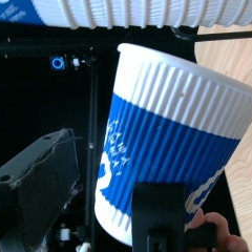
Depth of the cup seen at [171, 136] from the viewer? Report lengths in centimeters. A rough figure will do. 8 cm
Which object has the greater depth, the spot at pixel [214, 223] or the spot at pixel [225, 50]? the spot at pixel [225, 50]
Give me the range from the camera to the spot at pixel [64, 99]. Report lengths in centimeters. A rough figure will do. 136 cm
